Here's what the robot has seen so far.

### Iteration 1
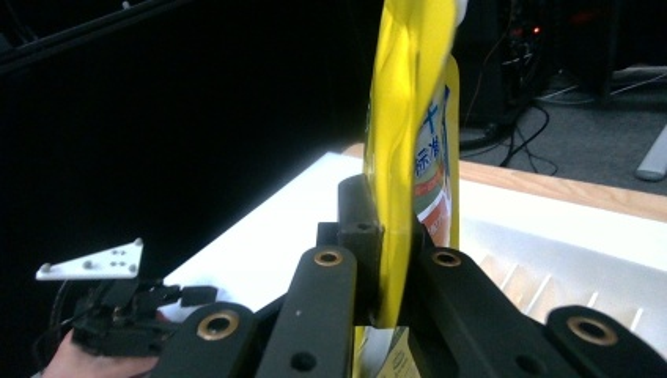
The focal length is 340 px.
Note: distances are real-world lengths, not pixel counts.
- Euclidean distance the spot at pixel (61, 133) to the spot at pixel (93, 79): 6.3 inches.
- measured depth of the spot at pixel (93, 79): 34.9 inches.
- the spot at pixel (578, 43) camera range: 62.7 inches.

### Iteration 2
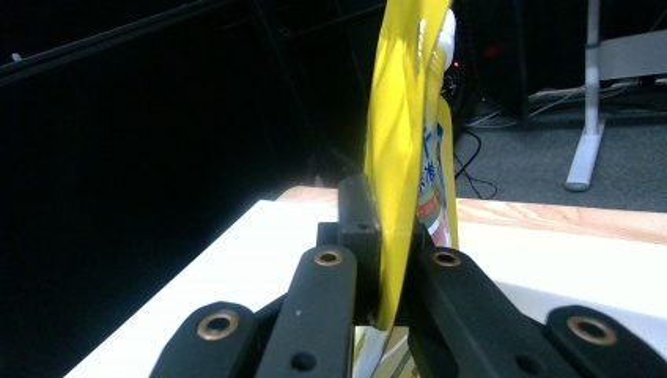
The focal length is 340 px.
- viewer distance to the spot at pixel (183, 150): 44.0 inches.
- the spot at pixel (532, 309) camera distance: 7.4 inches.

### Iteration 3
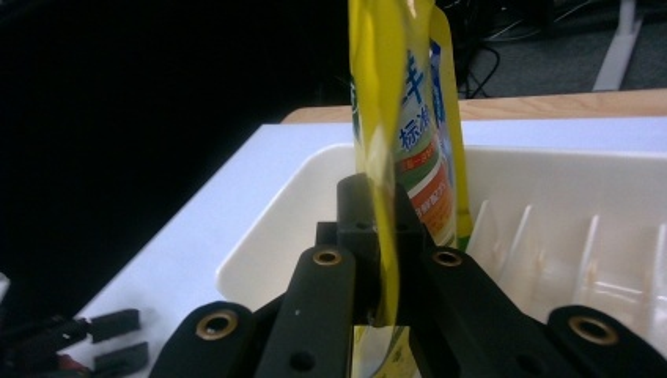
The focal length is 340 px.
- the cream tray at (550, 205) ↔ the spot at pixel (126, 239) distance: 43.1 inches.
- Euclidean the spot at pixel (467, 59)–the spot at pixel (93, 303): 64.7 inches.
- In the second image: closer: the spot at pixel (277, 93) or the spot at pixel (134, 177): The spot at pixel (134, 177).
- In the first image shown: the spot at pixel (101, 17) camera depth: 35.3 inches.
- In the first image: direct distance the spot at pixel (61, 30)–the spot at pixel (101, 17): 3.8 inches.
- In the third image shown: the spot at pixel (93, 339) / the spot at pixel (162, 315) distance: 2.3 inches.
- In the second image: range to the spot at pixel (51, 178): 33.6 inches.
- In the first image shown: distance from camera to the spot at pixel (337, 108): 58.7 inches.
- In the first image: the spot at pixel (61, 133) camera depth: 33.6 inches.
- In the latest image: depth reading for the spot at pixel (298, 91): 57.4 inches.
